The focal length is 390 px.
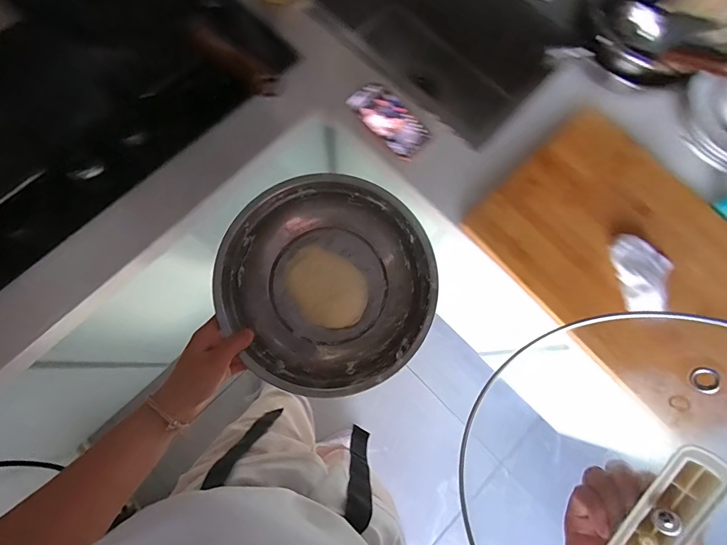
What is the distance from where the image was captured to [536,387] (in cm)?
133.2

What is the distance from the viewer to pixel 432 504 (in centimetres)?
133.6

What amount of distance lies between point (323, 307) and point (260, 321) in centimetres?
8.0

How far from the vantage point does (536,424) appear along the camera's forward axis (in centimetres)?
129.7

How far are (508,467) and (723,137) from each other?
1.11 metres

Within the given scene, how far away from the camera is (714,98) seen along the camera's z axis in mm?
706

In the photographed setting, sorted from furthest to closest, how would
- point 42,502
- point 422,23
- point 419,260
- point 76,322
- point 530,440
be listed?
point 530,440 > point 422,23 > point 76,322 > point 419,260 > point 42,502

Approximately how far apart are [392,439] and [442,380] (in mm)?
286

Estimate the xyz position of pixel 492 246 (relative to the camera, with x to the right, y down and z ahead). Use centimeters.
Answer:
(22.1, -4.5, 67.4)

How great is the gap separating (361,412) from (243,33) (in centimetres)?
122.2

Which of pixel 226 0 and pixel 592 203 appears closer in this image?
pixel 592 203

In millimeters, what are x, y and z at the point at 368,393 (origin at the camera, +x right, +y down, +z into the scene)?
(19, 450, 1457)

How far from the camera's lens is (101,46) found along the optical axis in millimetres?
840

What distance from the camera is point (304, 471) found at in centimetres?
43.4

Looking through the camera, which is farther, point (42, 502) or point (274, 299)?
point (274, 299)

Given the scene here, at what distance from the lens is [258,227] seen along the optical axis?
0.46 metres

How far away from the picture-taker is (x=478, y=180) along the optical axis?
692mm

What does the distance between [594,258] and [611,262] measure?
0.03 metres

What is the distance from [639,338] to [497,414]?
0.82 metres

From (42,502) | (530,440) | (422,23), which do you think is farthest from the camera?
(530,440)

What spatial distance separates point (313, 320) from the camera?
17.23 inches

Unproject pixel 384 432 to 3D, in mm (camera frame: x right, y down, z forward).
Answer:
(75, 579, 1423)

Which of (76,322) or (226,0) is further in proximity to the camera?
(226,0)
